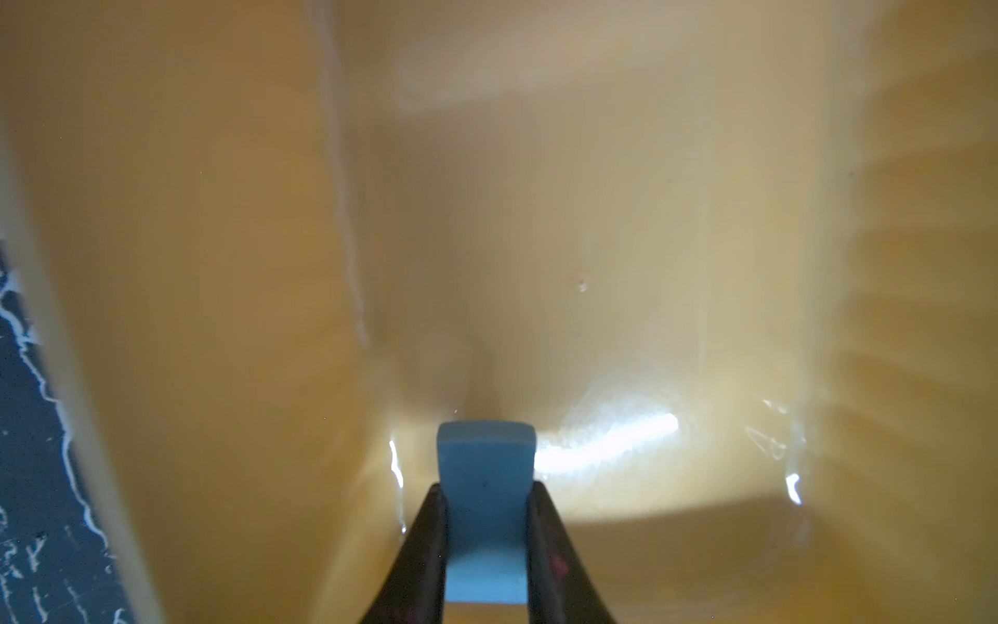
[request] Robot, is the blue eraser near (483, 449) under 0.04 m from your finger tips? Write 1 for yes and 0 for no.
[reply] 1
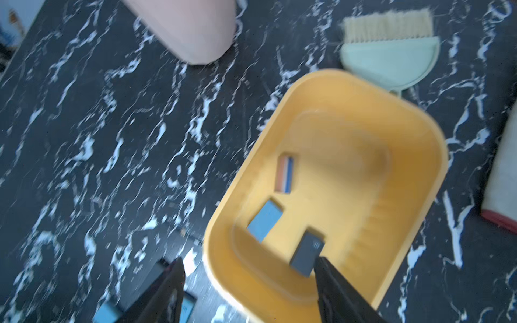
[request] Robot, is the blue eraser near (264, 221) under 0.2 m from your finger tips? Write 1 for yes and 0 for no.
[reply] 1
